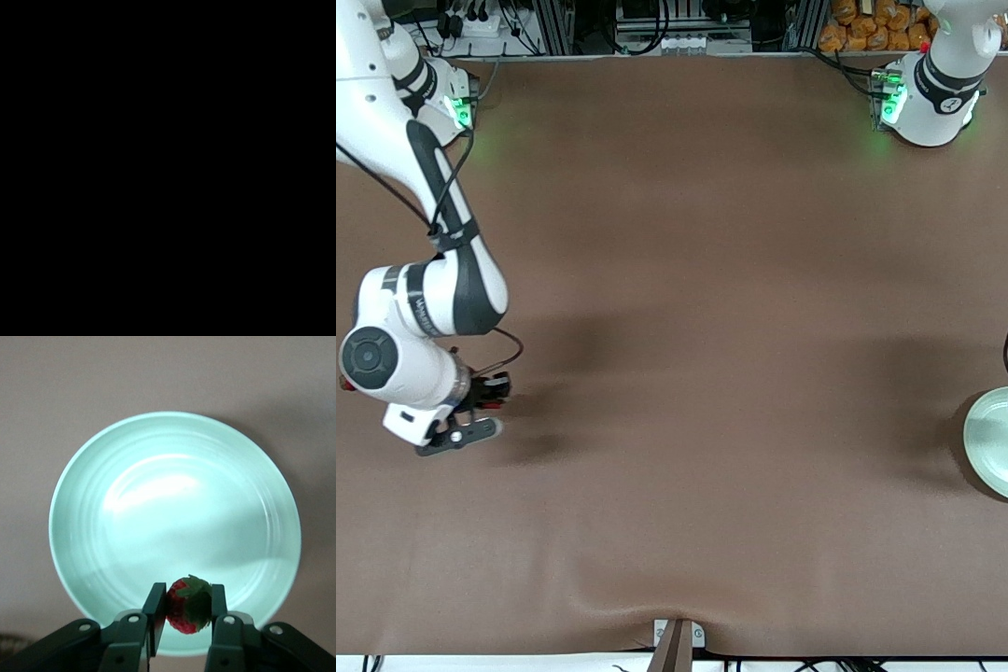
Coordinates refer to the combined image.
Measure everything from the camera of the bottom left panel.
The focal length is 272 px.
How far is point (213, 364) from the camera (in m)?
0.21
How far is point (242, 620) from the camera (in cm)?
12.4
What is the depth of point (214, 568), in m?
0.23
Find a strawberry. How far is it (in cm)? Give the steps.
Pixel: (188, 605)
Endpoints: (189, 575), (189, 634)
Span in the image = 634 - 575 = 59 px
Actual span: about 3.1 cm
Distance from the camera = focal length * actual span / span in the image = 272 * 3.1 / 59 = 14.3 cm
